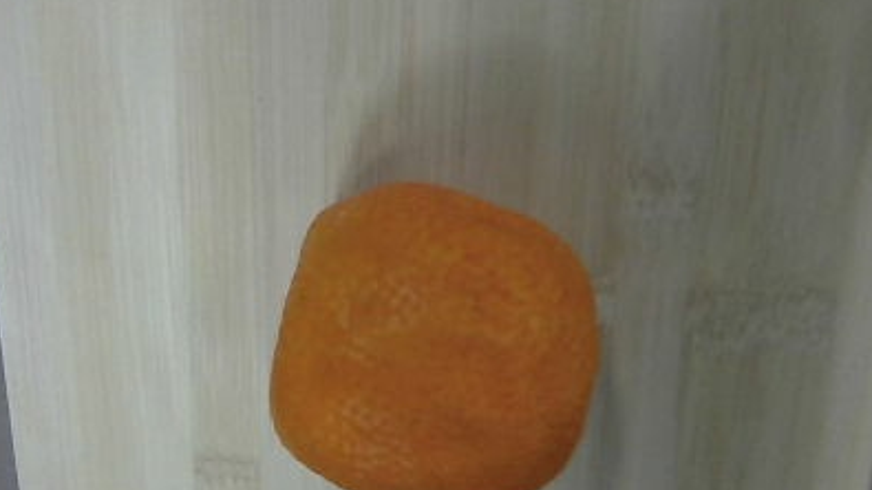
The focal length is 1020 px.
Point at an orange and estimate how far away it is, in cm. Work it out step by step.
Location: (438, 336)
Edge pixels: (283, 312), (591, 389)
Apparent size = sqrt((591 - 283)^2 + (389 - 312)^2) = 317 px
Actual size ≈ 6.8 cm
Distance = focal length * actual size / apparent size = 1020 * 6.8 / 317 = 21.9 cm
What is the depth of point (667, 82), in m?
0.25
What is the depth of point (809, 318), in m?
0.26
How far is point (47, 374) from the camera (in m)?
0.29
